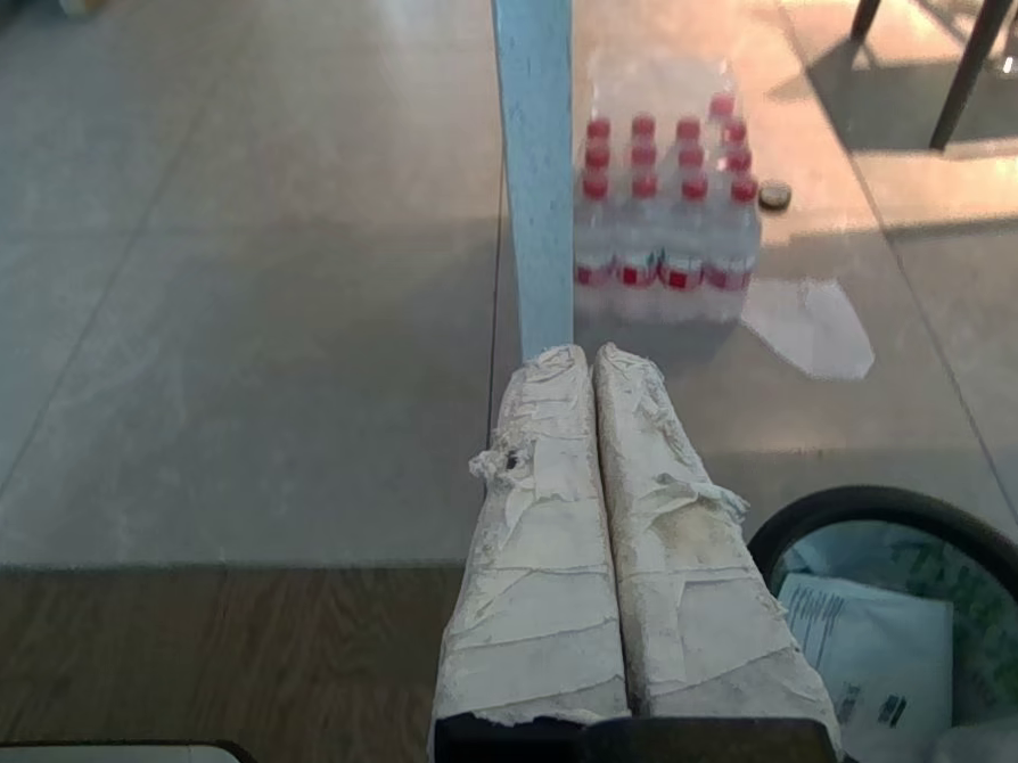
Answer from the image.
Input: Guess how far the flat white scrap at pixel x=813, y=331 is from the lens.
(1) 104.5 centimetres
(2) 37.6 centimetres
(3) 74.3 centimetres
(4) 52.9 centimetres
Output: 1
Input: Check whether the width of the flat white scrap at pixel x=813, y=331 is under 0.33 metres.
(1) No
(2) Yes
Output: 2
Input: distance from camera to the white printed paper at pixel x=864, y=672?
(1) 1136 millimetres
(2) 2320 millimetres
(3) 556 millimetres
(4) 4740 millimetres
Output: 3
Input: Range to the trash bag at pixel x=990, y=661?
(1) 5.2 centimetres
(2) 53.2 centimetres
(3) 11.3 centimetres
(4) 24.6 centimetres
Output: 2
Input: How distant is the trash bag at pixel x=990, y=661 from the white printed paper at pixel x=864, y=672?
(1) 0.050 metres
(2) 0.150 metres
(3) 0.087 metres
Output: 3
